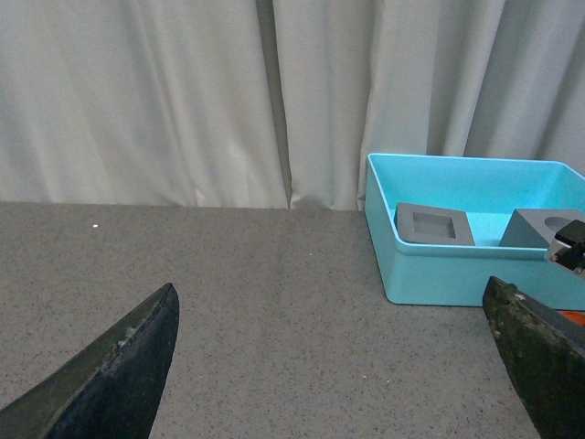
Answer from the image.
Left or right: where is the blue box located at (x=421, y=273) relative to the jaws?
Right

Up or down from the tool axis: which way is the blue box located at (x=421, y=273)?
Down

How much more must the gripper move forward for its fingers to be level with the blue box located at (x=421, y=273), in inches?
Approx. 10.1 in

